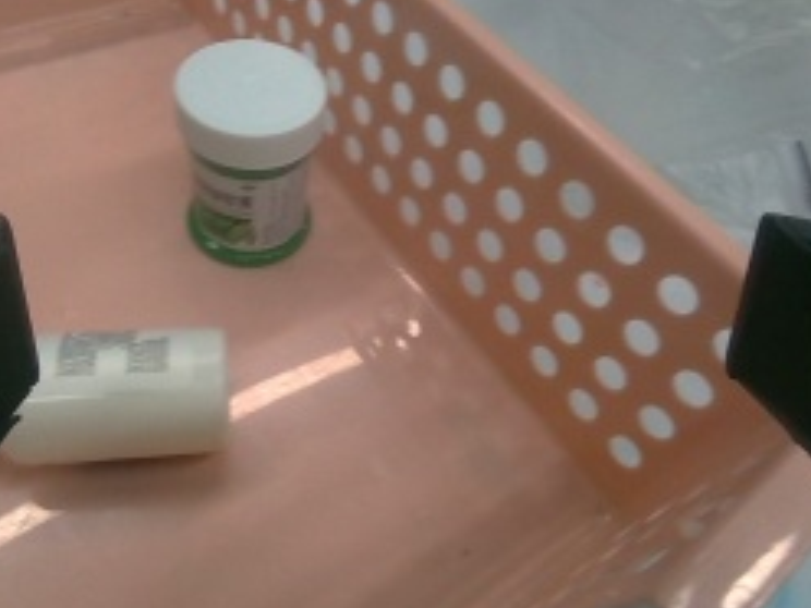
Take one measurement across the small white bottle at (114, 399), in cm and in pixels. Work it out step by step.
Real span ≈ 3.0 cm
Edge pixels: (114, 331), (114, 459)
Span in pixels = 459 − 331 = 128 px
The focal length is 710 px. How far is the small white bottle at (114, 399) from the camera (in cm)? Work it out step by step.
Distance = focal length × real span ÷ span in pixels = 710 × 3.0 ÷ 128 = 16.6 cm
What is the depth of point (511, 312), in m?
0.190
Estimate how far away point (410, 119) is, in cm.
19.6
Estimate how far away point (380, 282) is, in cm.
22.1
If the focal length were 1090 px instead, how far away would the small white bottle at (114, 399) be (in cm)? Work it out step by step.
Distance = focal length × real span ÷ span in pixels = 1090 × 3.0 ÷ 128 = 25.5 cm
